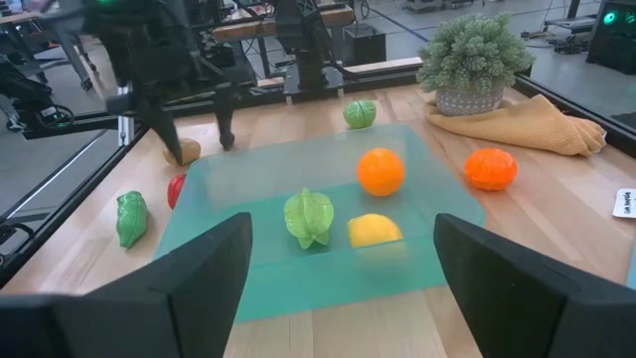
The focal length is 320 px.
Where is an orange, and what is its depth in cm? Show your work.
Position in the image: (381, 167)
Edge pixels: (367, 152), (394, 191)
Size in pixels = sqrt((394 - 367)**2 + (191 - 152)**2) = 47 px
Actual size ~ 5.3 cm
Depth = focal length * actual size / size in pixels = 320 * 5.3 / 47 = 36.1 cm
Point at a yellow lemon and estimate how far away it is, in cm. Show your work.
Position in the image: (374, 229)
Edge pixels: (349, 232), (396, 225)
Size in pixels = sqrt((396 - 349)**2 + (232 - 225)**2) = 48 px
Actual size ~ 4.4 cm
Depth = focal length * actual size / size in pixels = 320 * 4.4 / 48 = 29.3 cm
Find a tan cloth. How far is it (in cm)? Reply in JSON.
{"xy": [529, 124], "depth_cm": 41.8}
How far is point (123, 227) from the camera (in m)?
0.358
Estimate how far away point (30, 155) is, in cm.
283.0
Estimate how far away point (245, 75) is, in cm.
40.1
